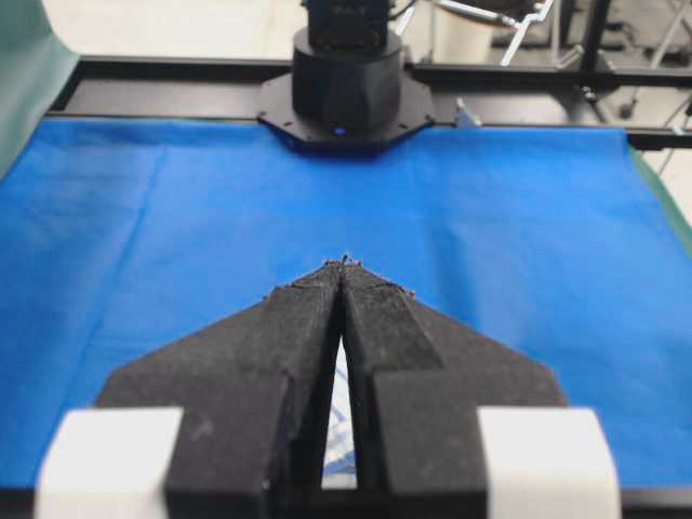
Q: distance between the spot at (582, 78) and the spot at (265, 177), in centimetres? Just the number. 49.9
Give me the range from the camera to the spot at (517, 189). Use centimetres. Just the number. 73.0
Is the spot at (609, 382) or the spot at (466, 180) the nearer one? spot at (609, 382)
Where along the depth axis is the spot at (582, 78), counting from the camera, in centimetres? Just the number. 95.7
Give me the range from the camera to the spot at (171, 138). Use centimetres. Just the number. 78.9
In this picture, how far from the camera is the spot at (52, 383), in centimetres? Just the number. 9.5
